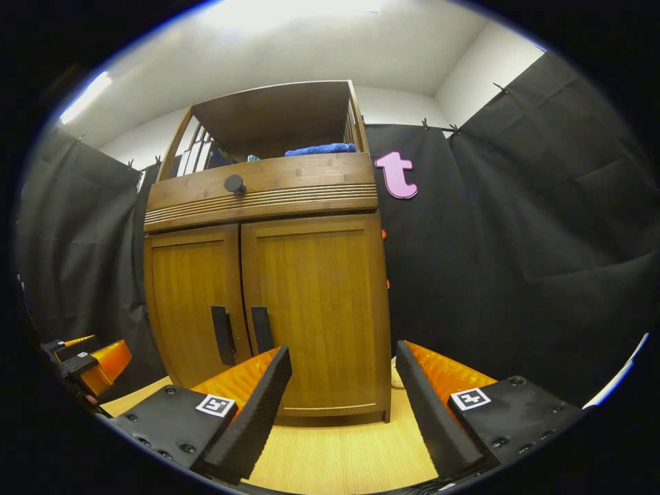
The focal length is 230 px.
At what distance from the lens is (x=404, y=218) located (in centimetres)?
102.3

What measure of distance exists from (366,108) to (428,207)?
1675 millimetres

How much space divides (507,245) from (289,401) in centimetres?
106.0

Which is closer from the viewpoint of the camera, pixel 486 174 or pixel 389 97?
pixel 486 174

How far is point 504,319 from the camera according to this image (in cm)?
70.3

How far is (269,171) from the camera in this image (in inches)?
18.02

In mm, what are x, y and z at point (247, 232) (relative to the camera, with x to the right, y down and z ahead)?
(-174, -38, 442)

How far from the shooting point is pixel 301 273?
0.429m

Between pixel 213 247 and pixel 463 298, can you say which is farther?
pixel 463 298

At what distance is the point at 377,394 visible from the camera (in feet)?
1.264

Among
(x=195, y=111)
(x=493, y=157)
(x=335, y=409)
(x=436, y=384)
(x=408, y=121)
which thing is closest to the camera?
(x=436, y=384)

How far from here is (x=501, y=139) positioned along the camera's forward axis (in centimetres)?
73.1

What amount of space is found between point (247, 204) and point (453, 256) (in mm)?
941

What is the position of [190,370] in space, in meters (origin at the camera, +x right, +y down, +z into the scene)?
(-0.371, 0.361, 0.403)

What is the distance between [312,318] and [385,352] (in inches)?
6.88

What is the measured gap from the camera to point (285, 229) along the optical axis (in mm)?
441

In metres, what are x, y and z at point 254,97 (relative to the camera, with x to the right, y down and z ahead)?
(-0.276, -0.613, 0.582)

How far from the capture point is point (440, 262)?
0.960 meters

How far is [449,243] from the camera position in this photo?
0.965 meters

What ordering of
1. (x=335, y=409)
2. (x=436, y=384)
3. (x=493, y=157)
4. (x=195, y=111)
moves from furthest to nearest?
1. (x=493, y=157)
2. (x=195, y=111)
3. (x=335, y=409)
4. (x=436, y=384)

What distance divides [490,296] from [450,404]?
3.421 ft

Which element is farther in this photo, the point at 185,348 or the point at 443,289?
the point at 443,289

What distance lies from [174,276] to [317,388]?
1.451 feet
